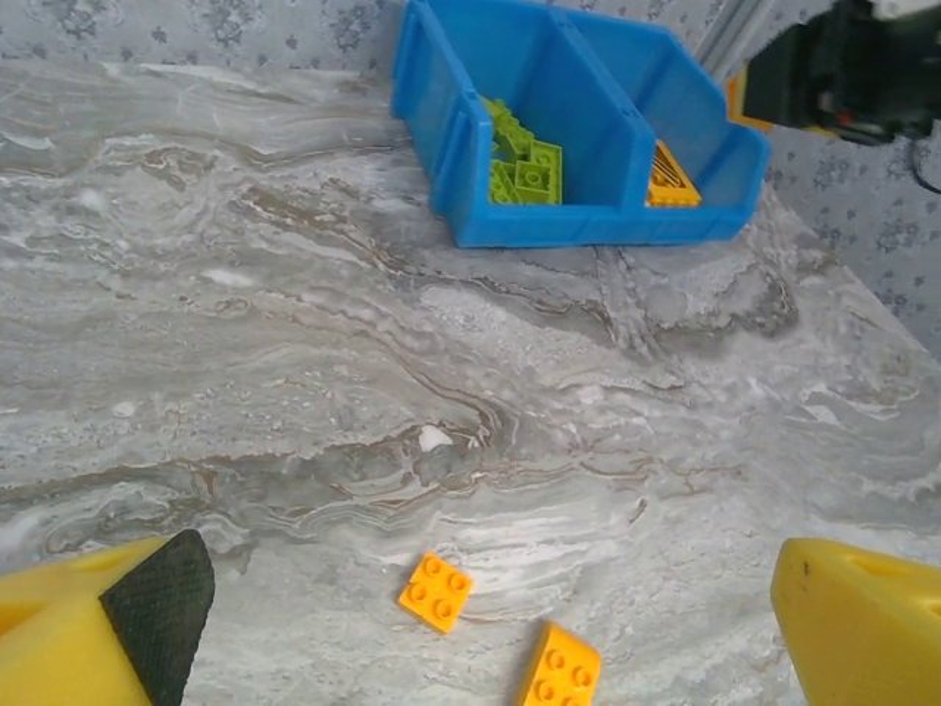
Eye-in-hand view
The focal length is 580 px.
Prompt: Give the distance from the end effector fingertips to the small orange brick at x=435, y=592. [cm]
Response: 24 cm

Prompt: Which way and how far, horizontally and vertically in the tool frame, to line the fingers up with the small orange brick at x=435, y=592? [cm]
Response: left by 3 cm; down by 18 cm

